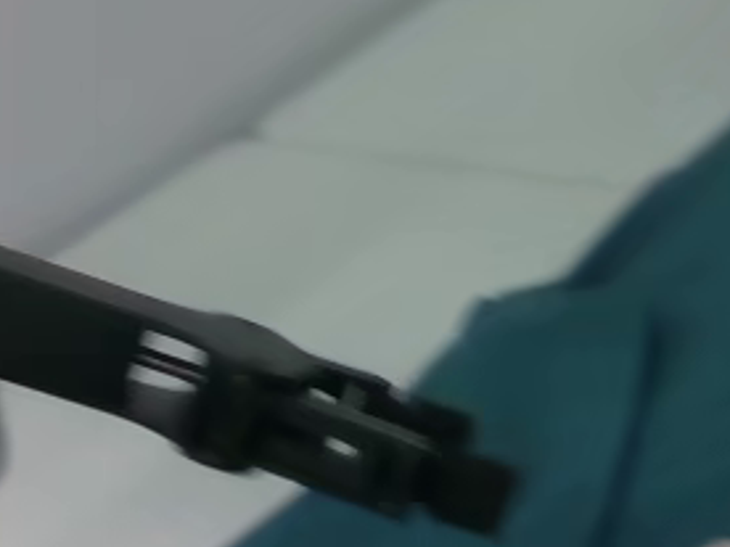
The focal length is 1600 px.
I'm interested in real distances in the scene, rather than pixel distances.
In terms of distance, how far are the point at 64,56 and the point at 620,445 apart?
17.83 inches

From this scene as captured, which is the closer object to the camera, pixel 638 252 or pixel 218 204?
pixel 638 252

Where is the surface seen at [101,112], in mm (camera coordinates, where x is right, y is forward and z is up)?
(-134, 842, 83)

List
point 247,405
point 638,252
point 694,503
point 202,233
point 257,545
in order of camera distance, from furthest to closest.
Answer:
point 202,233 → point 638,252 → point 257,545 → point 694,503 → point 247,405

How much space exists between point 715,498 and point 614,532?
0.029 metres

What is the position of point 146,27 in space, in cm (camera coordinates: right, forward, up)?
(-11.2, 84.3, 12.7)

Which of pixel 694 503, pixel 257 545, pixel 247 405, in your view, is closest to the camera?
pixel 247 405

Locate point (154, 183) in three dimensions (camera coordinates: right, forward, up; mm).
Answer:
(-111, 866, 48)

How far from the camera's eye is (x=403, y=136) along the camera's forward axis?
0.762 metres

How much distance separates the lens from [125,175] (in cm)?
85.6

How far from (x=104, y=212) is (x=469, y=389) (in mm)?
386

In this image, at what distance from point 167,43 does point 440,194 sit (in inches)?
9.01

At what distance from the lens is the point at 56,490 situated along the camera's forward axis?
61.0cm

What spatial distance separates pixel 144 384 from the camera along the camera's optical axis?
37.2 cm

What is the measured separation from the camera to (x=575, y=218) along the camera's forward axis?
61.3 cm

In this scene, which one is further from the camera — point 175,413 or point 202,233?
point 202,233

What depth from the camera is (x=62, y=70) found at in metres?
0.826

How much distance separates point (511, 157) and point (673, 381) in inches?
8.81

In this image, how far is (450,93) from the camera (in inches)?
30.84

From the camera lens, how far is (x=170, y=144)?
866mm

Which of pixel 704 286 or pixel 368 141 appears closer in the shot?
pixel 704 286

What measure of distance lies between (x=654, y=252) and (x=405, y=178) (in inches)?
7.48

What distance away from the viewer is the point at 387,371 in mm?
576
